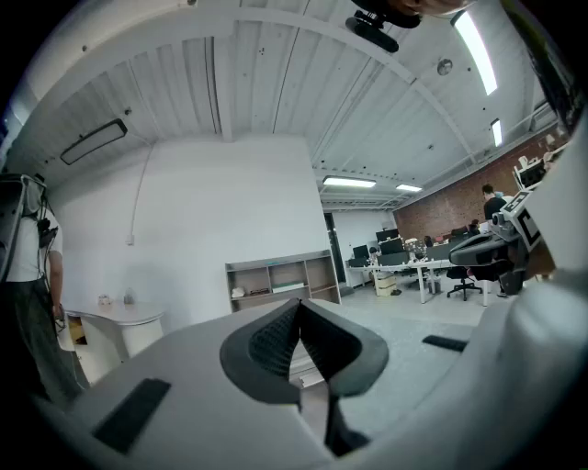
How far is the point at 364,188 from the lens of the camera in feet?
11.328

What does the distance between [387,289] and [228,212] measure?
11.796ft

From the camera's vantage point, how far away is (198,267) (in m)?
0.973

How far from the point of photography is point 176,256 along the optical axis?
93.5 cm

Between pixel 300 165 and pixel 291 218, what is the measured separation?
26.24 inches

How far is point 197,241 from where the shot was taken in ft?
3.328

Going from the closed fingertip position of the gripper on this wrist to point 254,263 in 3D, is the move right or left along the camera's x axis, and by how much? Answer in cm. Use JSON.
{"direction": "left", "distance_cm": 34.8}

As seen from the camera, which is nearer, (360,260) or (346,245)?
(360,260)

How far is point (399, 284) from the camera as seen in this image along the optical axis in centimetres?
334.5

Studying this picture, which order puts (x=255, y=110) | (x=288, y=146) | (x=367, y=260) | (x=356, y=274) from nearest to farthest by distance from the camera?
(x=255, y=110), (x=288, y=146), (x=367, y=260), (x=356, y=274)

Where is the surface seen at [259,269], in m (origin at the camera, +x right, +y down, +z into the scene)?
(-0.304, 0.304, 1.115)

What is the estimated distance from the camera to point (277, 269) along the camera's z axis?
45.64 inches

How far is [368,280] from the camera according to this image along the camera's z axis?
4011 millimetres

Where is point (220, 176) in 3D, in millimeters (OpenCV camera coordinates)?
(-740, -552, 1197)

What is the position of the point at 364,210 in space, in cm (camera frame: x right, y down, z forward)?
(252.7, -83.7, 479.2)

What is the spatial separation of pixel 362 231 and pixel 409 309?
3.052 m

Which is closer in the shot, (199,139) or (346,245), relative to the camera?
(199,139)

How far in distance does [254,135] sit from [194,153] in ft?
2.391

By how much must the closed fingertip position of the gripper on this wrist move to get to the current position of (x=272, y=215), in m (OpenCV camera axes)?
(-0.225, -0.219, 1.146)

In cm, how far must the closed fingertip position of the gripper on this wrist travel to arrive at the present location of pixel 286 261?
104.5

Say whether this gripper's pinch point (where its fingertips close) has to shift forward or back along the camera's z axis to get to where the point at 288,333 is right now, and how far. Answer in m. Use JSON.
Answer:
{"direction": "back", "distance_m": 0.027}

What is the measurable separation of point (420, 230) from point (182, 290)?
21.589 feet

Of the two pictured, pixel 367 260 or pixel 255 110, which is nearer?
pixel 255 110

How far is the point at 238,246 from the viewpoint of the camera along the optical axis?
1107 mm

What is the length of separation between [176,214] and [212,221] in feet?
1.177

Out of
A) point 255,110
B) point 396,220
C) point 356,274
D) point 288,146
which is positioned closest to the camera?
point 255,110

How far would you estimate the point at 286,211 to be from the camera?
1.304 metres
